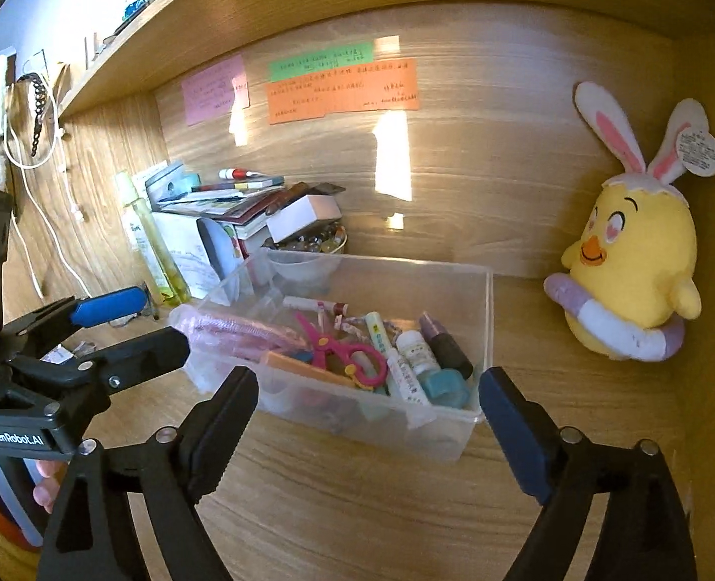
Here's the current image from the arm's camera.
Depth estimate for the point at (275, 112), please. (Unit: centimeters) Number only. 35.6
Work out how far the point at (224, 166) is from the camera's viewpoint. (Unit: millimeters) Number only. 434
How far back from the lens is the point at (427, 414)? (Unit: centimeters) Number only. 16.1
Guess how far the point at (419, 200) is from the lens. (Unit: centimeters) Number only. 36.4
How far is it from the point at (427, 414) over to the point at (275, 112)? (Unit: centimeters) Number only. 39.6
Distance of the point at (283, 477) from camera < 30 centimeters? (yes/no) Yes
